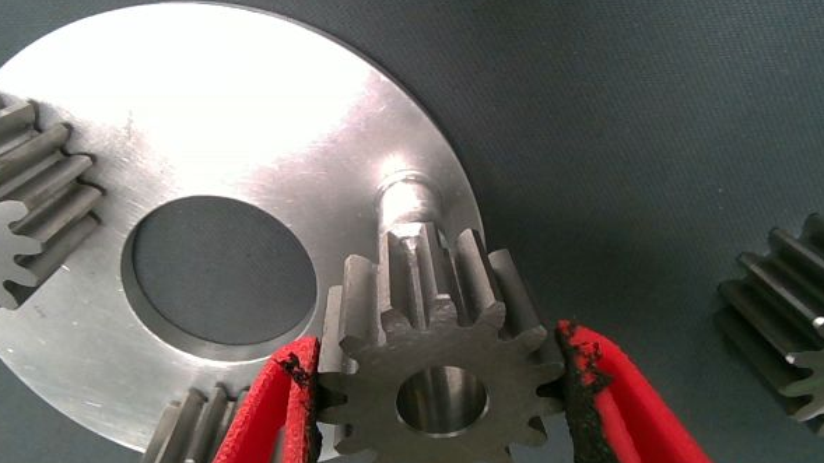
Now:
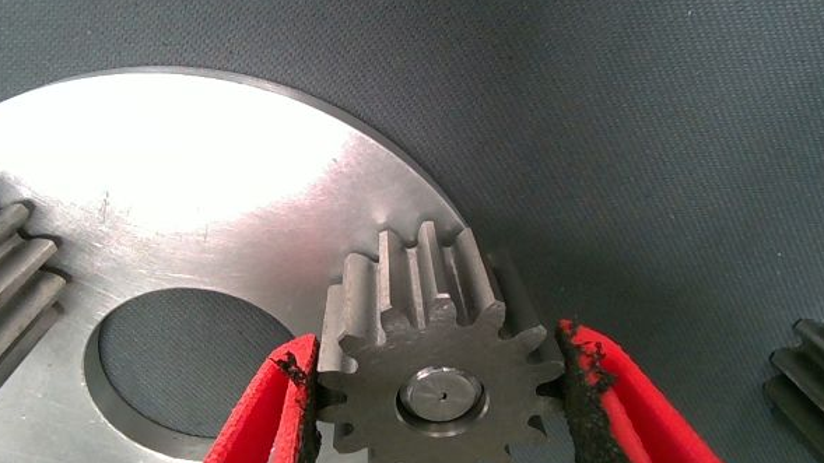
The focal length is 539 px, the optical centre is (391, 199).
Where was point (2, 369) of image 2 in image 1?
[53, 256]
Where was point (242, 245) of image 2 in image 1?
[255, 161]
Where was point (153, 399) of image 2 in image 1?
[177, 309]
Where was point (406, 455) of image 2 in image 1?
on the gripper
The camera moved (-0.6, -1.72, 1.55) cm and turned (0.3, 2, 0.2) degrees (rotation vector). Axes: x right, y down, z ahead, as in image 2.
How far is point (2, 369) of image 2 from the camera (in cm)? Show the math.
Match in image 1: (53, 256)
Lens distortion: small
With the camera's turn undone = (53, 256) rotated by (-0.3, -2, -0.2) degrees = (26, 261)
Parallax in y = 261 - 369 = -108 px
Pixels from centre = 261 - 199 = 62 px
Depth = (focal length * move down - pixels from centre * move ahead) / parallax = (539 * (-1.72) - 62 * 1.55) / (-108) = (-927.08 - 96.1) / (-108) = -1023.18 / (-108) = 9.5 cm
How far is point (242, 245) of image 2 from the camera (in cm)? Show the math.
Match in image 1: (255, 161)
Lens distortion: small
With the camera's turn undone = (255, 161) rotated by (-0.3, -2, -0.2) degrees = (235, 164)
Parallax in y = 164 - 245 = -81 px
Pixels from centre = 164 - 199 = -35 px
Depth = (focal length * move down - pixels from centre * move ahead) / parallax = (539 * (-1.72) - (-35) * 1.55) / (-81) = (-927.08 - (-54.25)) / (-81) = -872.83 / (-81) = 10.8 cm
